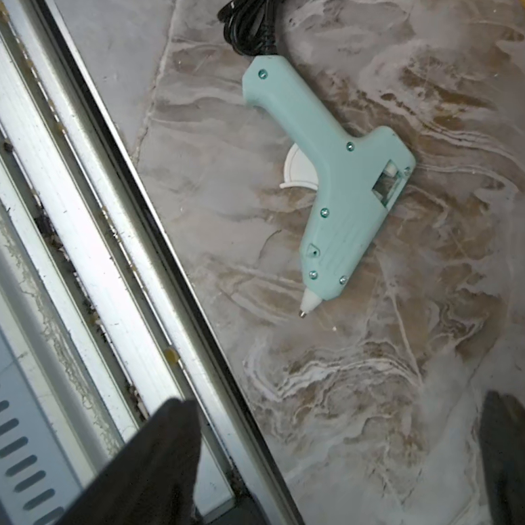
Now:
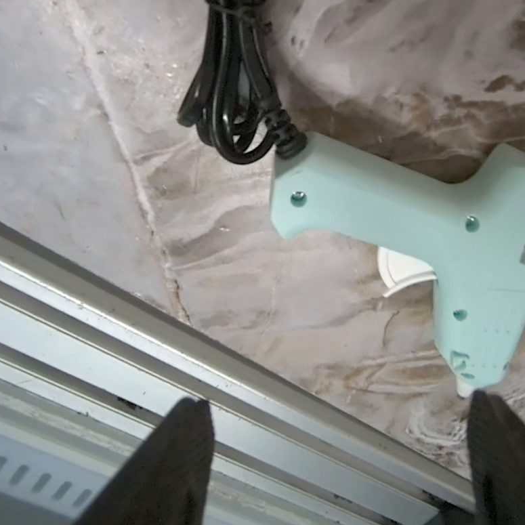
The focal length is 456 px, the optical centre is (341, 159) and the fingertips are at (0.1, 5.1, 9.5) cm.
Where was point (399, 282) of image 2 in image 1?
[292, 181]
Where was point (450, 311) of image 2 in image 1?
[319, 209]
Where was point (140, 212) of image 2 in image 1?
[155, 70]
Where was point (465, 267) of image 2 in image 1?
[338, 175]
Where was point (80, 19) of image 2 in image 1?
out of view
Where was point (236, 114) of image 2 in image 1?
[247, 33]
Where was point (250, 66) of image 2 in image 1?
[268, 9]
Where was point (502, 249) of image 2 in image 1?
[364, 174]
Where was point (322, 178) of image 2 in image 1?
[281, 67]
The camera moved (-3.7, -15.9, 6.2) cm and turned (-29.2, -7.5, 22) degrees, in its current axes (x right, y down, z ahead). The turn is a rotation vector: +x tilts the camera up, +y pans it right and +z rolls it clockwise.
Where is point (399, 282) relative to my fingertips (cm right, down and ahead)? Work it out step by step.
Same point in image 1: (292, 181)
Lens distortion: small
Without the rotation = (292, 181) rotated by (29.2, 7.5, -22) degrees = (315, -54)
Disparity in y = -54 - 282 = -336 px
Pixels from centre = -54 - 159 = -213 px
Depth = (focal length * move down - pixels from centre * move ahead) / disparity = (456 * (-15.9) - (-213) * 6.2) / (-336) = (-7250.4 - (-1320.6)) / (-336) = -5929.8 / (-336) = 17.6 cm
Right of the camera ~ 2.2 cm
Down from the camera ~ 4.4 cm
Offset = (right, down, depth) - fingertips = (2.2, 4.4, 17.6) - (0.1, 5.1, 9.5) = (2.1, -0.7, 8.1) cm
Is that point where the fingertips would close? no
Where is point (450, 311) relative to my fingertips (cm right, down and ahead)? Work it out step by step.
Same point in image 1: (319, 209)
Lens distortion: small
Without the rotation = (319, 209) rotated by (29.2, 7.5, -22) degrees = (354, -35)
Disparity in y = -35 - 311 = -346 px
Pixels from centre = -35 - 159 = -194 px
Depth = (focal length * move down - pixels from centre * move ahead) / disparity = (456 * (-15.9) - (-194) * 6.2) / (-346) = (-7250.4 - (-1202.8)) / (-346) = -6047.6 / (-346) = 17.5 cm
Right of the camera ~ 4.2 cm
Down from the camera ~ 5.4 cm
Offset = (right, down, depth) - fingertips = (4.2, 5.4, 17.5) - (0.1, 5.1, 9.5) = (4.1, 0.3, 8.0) cm
Is that point where the fingertips would close? no
